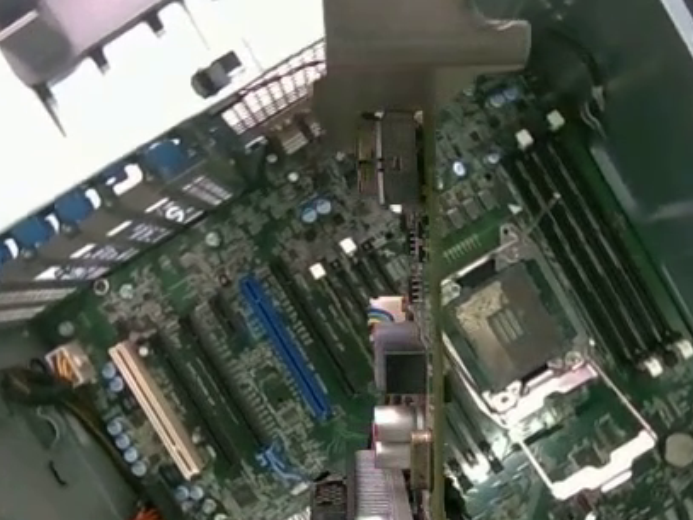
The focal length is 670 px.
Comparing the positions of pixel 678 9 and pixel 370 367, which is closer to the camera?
pixel 678 9

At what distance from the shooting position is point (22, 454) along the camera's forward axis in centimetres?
31.4

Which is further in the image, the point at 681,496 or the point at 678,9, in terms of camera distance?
the point at 681,496

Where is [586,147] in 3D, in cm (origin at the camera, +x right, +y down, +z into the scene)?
(13.8, -6.4, 38.6)

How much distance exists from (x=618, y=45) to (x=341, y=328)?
0.201 metres

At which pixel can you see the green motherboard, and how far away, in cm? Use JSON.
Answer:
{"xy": [237, 398], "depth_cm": 38.5}

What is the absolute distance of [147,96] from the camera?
0.240m

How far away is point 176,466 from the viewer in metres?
0.384

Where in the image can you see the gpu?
(400, 379)

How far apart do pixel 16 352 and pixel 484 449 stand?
0.266 metres

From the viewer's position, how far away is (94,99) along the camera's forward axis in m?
0.411

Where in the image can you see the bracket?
[397,28]

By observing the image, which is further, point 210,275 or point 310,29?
point 210,275

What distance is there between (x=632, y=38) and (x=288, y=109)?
169mm

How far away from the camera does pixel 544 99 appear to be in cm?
38.6

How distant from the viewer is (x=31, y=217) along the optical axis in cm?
26.8

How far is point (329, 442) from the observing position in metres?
0.384

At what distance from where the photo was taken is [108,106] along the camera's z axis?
1.349 ft

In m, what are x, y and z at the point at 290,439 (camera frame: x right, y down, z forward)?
(-0.033, 0.104, 0.384)

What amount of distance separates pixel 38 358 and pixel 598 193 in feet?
1.091
